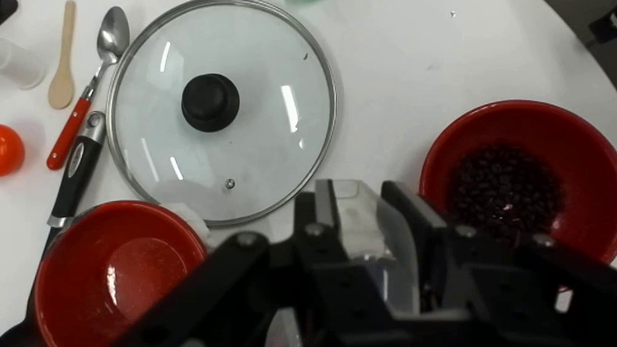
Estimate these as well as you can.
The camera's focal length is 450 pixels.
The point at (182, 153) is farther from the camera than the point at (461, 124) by 86 mm.
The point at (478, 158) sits 416 mm from the camera.
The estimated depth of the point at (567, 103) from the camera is 451 mm.
